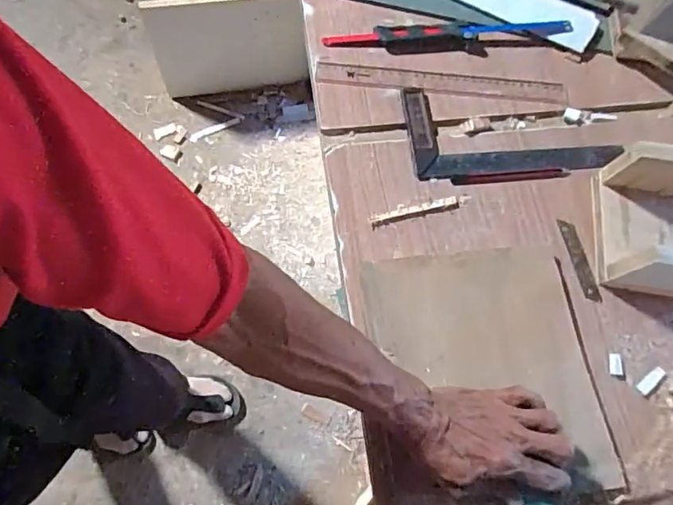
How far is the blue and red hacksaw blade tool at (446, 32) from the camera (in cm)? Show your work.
Opposite edges: (321, 38), (572, 27)
Physical size parallel to the image plane ≈ 31.1 cm
Size in the image = √((572 - 321)² + (38 - 27)²) = 251 px
Focal length ≈ 510 px
Distance = focal length · physical size / size in the image = 510 · 31.1 / 251 = 63.2 cm
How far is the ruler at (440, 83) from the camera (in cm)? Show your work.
Opposite edges: (314, 72), (567, 94)
Physical size parallel to the image plane ≈ 30.9 cm
Size in the image = √((567 - 314)² + (94 - 72)²) = 254 px
Distance = focal length · physical size / size in the image = 510 · 30.9 / 254 = 62.0 cm
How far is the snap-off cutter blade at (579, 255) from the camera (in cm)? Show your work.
Opposite edges: (564, 220), (594, 301)
Physical size parallel to the image plane ≈ 9.4 cm
Size in the image = √((594 - 564)² + (301 - 220)²) = 86 px
Distance = focal length · physical size / size in the image = 510 · 9.4 / 86 = 55.7 cm
